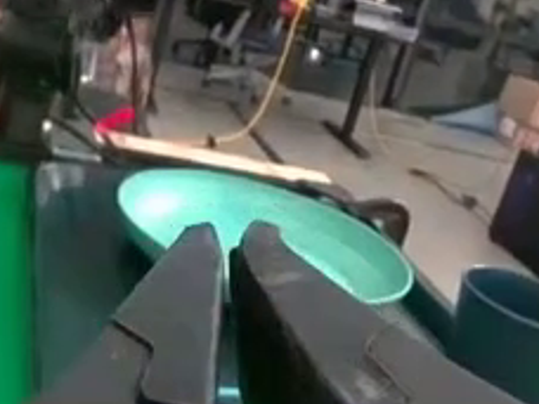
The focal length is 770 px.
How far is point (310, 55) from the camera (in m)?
4.864
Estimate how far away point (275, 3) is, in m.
4.267
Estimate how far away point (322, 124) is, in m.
4.975
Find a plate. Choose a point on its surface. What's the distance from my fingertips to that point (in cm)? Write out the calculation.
Where the fingertips would meet: at (243, 268), depth ~ 10.9 cm
Plate: at (176, 199), depth ~ 72.5 cm
Forward = object depth - fingertip depth = 72.5 - 10.9 = 61.6 cm
Right of the fingertips ~ -0.3 cm
Down from the fingertips ~ 4.0 cm
Straight-line distance = sqrt(forward**2 + right**2 + down**2) = sqrt(61.6**2 + (-0.3)**2 + 4.0**2) = 61.7 cm
